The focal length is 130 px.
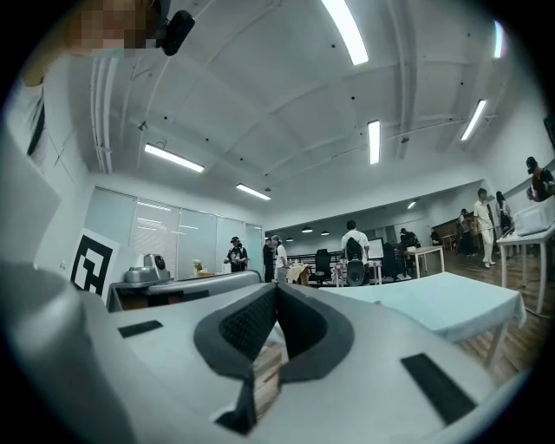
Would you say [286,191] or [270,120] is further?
[286,191]

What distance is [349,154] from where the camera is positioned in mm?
3211

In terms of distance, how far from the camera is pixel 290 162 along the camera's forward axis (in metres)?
3.672

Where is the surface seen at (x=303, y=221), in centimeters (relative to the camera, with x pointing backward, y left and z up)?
(-438.7, -92.2, -6.7)

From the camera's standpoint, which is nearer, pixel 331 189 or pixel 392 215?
pixel 331 189

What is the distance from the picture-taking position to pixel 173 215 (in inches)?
107.06

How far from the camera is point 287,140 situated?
9.323ft

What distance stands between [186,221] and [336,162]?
14.865ft

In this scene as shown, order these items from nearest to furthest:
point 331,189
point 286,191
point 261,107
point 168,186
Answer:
point 261,107 → point 168,186 → point 331,189 → point 286,191

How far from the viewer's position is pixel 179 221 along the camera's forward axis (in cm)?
280.6

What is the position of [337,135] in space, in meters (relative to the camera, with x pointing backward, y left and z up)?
(-2.647, -1.455, 2.006)

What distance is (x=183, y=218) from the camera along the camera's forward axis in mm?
2901

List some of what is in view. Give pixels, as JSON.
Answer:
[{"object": "table", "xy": [443, 298]}]

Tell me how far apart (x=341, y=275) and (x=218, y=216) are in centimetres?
378.7

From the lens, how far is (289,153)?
3272mm

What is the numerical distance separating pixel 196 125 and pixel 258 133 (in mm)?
1355

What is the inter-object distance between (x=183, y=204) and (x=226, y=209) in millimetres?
1370

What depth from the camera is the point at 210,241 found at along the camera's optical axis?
132.74 inches
